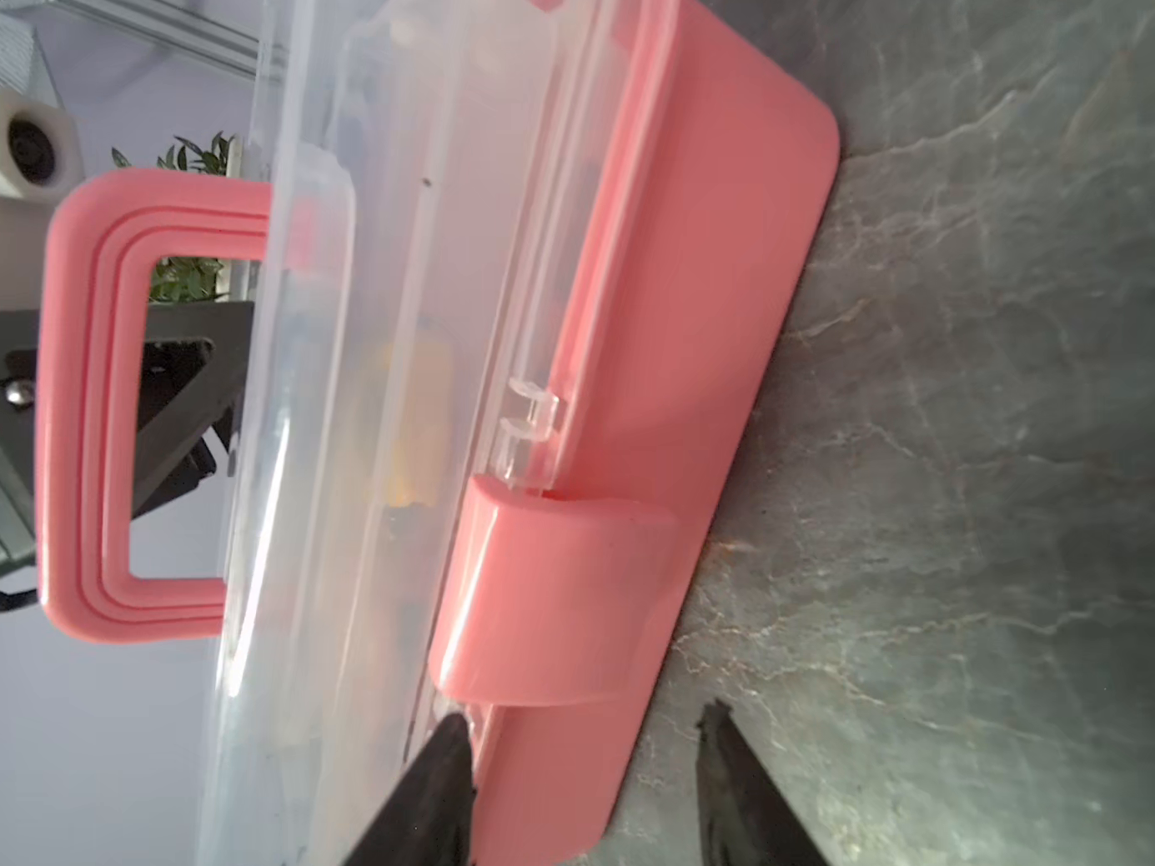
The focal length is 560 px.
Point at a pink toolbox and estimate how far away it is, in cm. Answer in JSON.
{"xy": [529, 222], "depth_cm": 10.7}
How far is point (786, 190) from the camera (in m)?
0.14
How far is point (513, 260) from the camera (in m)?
0.11
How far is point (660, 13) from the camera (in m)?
0.09
